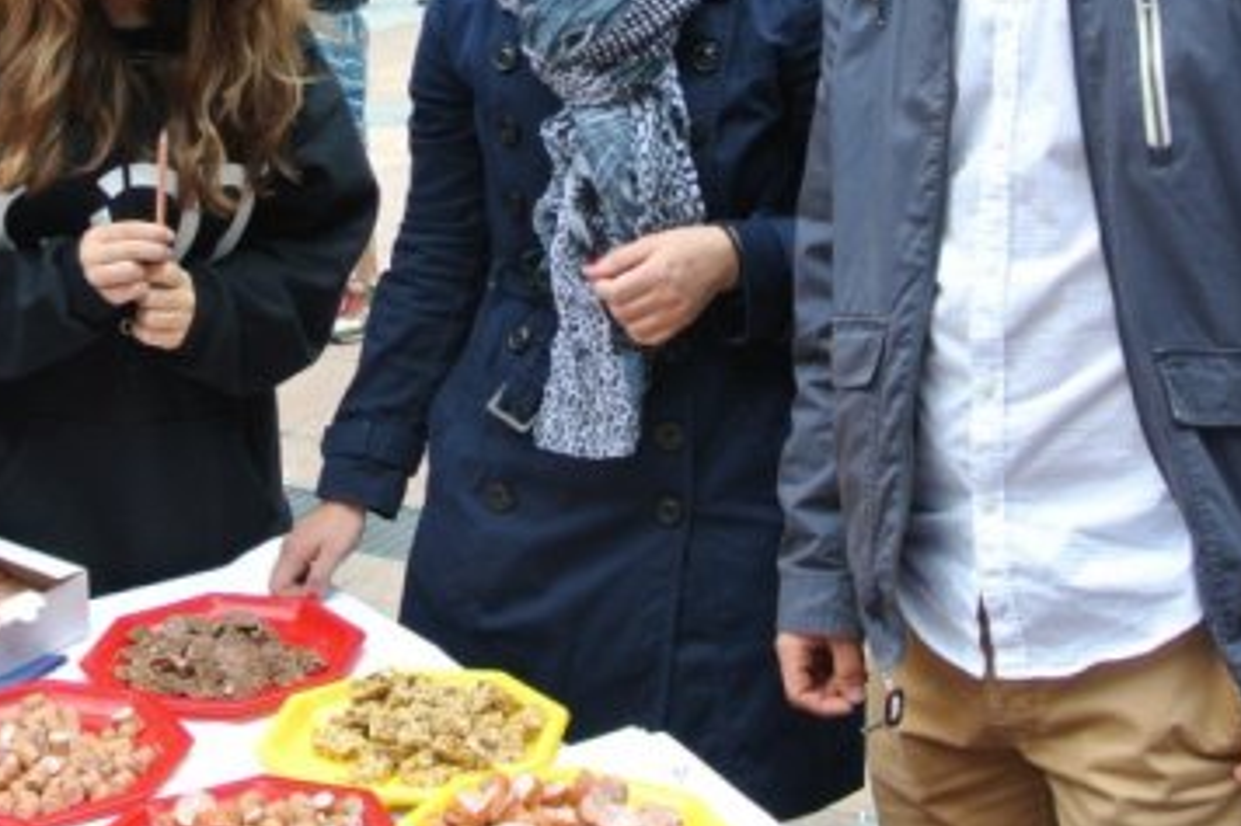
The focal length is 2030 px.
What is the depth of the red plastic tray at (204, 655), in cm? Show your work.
Edge pixels: (86, 652), (355, 664)
True size ≈ 32.8 cm
Size in the image = √((355 - 86)² + (664 - 652)²) = 269 px
Distance from the camera = focal length × true size / size in the image = 2030 × 32.8 / 269 = 247.5 cm
